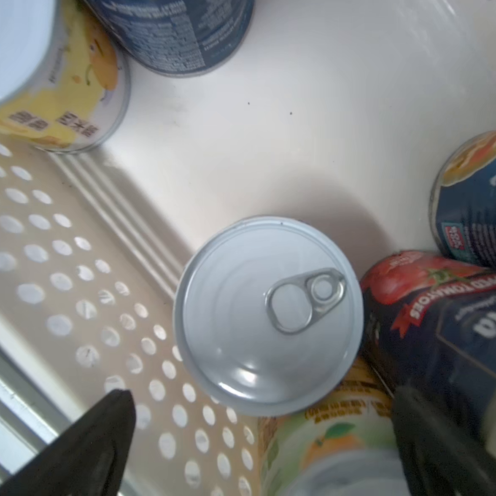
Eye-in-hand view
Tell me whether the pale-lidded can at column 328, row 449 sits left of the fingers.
no
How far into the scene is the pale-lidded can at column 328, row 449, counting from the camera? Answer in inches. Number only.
4
